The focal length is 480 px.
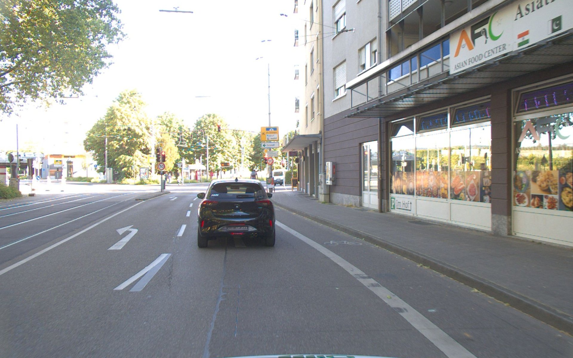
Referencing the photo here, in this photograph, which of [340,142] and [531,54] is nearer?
[531,54]

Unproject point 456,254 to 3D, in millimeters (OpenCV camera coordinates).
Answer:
(2948, 1332, 8615)

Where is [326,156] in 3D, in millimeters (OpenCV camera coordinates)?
(1768, -942, 23995)

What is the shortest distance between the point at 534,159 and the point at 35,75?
32060 millimetres

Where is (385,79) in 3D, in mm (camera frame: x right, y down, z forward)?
(3250, -3164, 16592)

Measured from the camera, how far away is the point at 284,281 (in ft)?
23.1

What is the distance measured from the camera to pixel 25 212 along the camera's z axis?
2046 centimetres

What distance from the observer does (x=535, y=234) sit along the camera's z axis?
9.62 m

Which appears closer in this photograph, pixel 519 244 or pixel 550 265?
pixel 550 265

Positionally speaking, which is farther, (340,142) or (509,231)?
(340,142)

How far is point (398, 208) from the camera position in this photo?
1601 centimetres

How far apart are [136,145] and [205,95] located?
4290 cm

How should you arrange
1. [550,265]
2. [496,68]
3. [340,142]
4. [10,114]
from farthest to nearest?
[10,114] > [340,142] > [496,68] > [550,265]

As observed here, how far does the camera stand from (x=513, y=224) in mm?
10210

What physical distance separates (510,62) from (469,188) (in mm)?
4198

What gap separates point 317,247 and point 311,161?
2084 centimetres

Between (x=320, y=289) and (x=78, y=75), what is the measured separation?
126ft

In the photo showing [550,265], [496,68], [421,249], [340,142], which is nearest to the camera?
[550,265]

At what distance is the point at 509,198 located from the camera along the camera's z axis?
33.6 feet

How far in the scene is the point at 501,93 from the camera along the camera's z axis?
409 inches

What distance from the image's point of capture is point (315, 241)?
457 inches

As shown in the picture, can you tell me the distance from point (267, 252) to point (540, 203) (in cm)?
548

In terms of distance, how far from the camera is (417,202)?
14.6 meters
